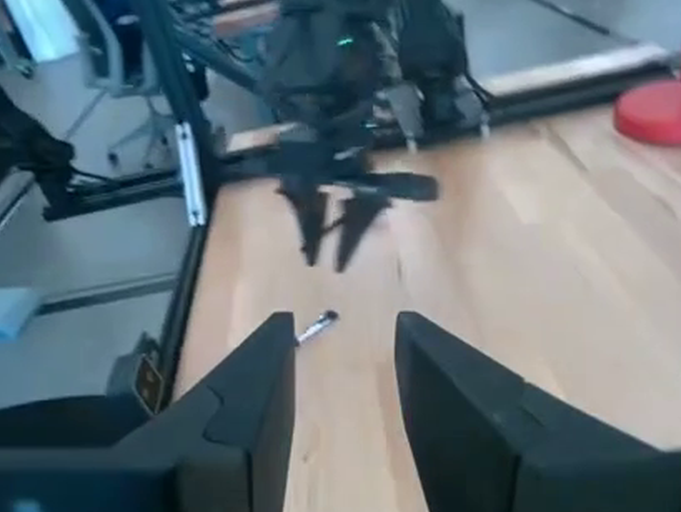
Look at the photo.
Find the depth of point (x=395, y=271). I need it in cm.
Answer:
Roughly 61.2 cm from the viewpoint.
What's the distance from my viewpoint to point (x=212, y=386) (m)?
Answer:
Roughly 0.070 m from the viewpoint.
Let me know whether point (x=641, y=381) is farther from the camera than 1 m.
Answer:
no
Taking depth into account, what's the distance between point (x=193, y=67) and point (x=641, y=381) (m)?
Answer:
I'd say 0.681 m.
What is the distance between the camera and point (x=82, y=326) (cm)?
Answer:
212.3 cm from the camera.
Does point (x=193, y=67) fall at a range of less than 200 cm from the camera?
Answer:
yes
